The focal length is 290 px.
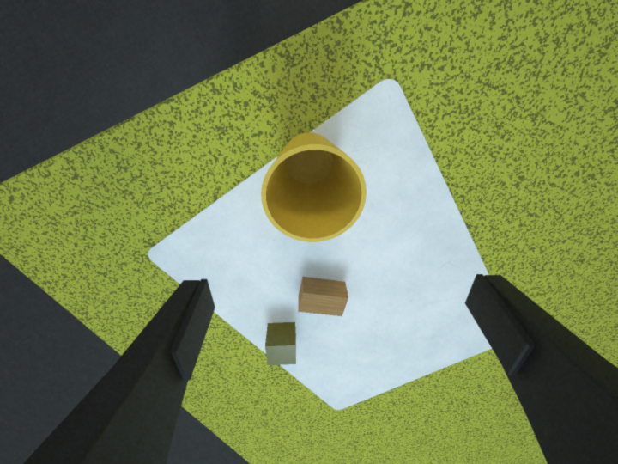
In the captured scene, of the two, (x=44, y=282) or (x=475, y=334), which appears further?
(x=475, y=334)

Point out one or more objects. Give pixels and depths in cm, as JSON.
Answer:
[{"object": "cube", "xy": [281, 344], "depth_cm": 32.3}, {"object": "cup", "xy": [313, 190], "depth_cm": 24.7}, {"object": "block", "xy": [323, 296], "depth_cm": 29.6}]

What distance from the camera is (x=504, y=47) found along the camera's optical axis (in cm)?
21.5

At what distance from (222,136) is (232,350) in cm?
27.1

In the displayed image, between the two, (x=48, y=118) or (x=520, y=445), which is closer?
(x=520, y=445)

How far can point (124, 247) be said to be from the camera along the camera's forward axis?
29.0 cm

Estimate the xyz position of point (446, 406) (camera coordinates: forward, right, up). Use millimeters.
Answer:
(464, 221, -281)

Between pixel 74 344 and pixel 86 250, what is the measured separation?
1.47m

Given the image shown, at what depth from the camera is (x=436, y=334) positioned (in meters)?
0.37

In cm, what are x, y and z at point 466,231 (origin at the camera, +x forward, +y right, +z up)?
(29.4, 16.0, 0.0)

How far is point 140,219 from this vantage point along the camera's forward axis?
0.904 feet

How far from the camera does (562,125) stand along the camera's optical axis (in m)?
0.24

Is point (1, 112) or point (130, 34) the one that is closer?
point (130, 34)

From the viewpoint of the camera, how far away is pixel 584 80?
8.98 inches

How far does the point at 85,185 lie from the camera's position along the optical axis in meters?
0.26

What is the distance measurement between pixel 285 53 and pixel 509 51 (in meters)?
0.17

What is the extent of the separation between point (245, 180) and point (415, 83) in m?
0.16

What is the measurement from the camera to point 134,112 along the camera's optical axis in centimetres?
86.0
